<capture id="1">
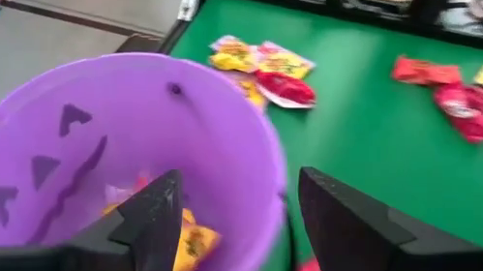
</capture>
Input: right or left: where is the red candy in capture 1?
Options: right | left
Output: right
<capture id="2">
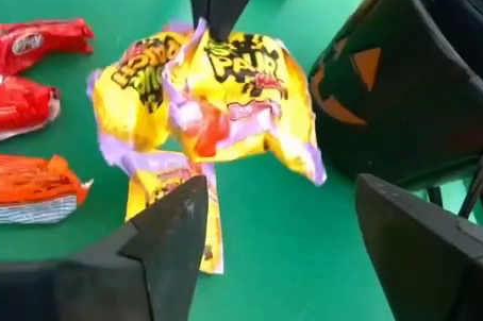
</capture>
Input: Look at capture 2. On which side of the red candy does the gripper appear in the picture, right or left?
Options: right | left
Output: right
